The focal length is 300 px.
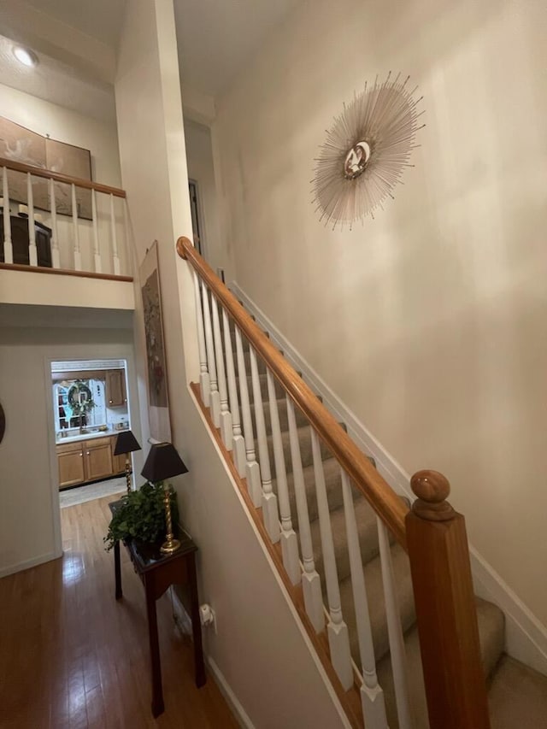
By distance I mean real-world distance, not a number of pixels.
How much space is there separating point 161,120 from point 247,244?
127 centimetres

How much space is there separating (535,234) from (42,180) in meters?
4.18

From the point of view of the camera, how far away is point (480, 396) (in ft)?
4.78

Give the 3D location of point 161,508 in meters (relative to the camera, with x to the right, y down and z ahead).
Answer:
(-0.67, 0.86, 1.78)

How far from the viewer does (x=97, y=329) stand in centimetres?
329

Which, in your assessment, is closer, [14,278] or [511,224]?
[511,224]

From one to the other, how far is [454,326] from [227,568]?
5.43 ft

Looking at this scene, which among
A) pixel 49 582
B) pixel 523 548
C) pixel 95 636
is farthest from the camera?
pixel 49 582

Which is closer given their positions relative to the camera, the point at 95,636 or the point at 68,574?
the point at 95,636

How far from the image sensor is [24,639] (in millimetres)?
1960

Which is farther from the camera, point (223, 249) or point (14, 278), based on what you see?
point (223, 249)

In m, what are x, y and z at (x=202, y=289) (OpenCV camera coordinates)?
(-0.36, -0.39, 1.52)

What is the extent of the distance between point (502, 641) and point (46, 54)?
4827mm

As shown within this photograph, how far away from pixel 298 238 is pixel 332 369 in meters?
1.10

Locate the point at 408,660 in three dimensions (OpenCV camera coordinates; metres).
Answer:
(0.52, 1.15, 1.15)

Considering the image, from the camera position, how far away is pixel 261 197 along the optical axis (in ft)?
8.90

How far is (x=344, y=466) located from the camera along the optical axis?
82cm

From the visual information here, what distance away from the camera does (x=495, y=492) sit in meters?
1.41

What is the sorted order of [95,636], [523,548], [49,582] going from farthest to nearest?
1. [49,582]
2. [95,636]
3. [523,548]

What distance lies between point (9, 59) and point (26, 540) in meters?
4.51

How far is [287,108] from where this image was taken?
2.40 m

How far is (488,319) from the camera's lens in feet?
4.70

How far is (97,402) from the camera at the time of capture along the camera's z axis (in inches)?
249
